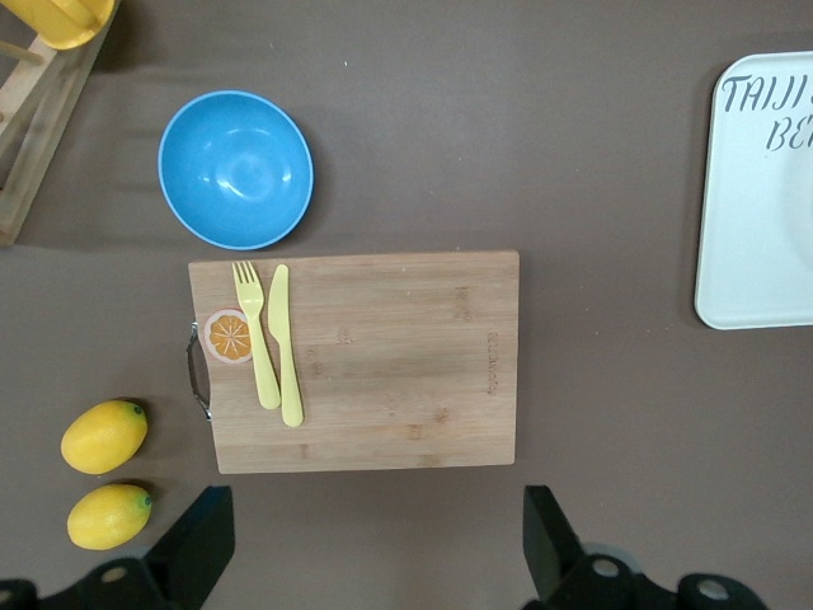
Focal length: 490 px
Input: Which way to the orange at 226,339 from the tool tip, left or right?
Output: Left.
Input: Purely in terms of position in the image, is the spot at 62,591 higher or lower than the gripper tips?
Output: Lower.
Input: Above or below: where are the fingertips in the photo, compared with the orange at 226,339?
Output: Below.
